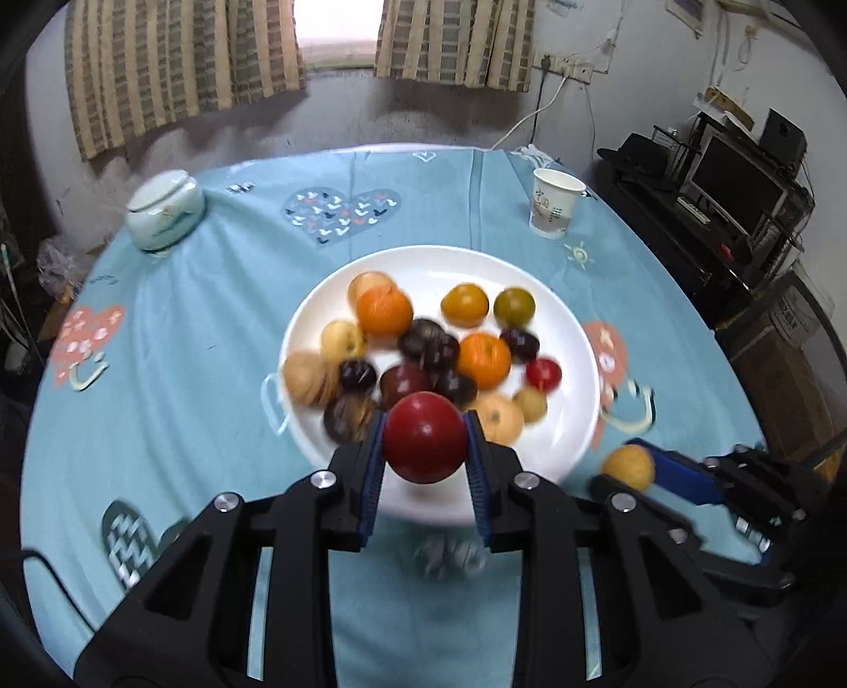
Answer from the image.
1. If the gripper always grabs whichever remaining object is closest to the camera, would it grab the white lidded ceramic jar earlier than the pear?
No
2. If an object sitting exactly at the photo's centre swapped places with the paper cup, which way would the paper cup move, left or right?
Left
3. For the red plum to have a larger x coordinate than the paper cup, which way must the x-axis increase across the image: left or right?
Left
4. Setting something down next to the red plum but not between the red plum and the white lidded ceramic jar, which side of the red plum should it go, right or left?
Right
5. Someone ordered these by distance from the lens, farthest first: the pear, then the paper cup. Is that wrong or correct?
Wrong
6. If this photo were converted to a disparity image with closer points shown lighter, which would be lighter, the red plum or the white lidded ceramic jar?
The red plum
